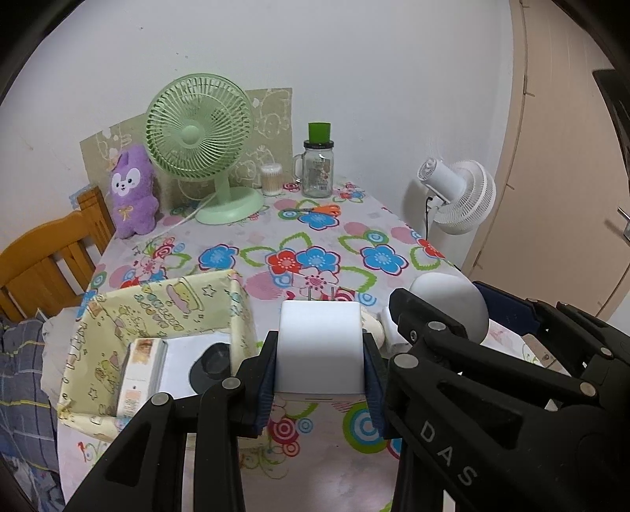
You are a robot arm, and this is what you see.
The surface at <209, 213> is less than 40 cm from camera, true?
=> no
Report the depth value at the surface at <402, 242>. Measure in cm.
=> 44.2 cm
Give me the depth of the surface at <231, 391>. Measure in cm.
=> 7.1 cm
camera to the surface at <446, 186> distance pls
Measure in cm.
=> 66.1 cm
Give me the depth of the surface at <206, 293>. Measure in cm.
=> 23.3 cm
